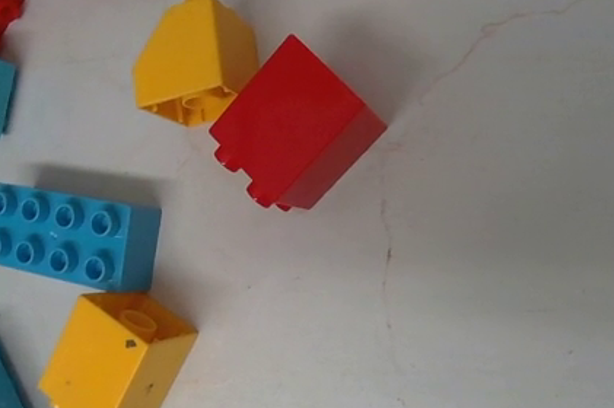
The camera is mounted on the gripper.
After rotating the photo 90 degrees clockwise, is the yellow block at (199, 57) higher or lower than the red cube at (296, 128)?
Answer: Higher.
To stack the yellow brick at (124, 347) on top of the red cube at (296, 128), which way across the picture must the yellow brick at (124, 347) be moved, left or right?
Answer: Right.
To protect a centred gripper from the yellow block at (199, 57), on which side should a bumper pad go, right or left?
Answer: Left.
If you rotated this photo by 180 degrees, would the red cube at (296, 128) be the higher of the two, compared with the yellow block at (199, 57)?
Answer: Yes.
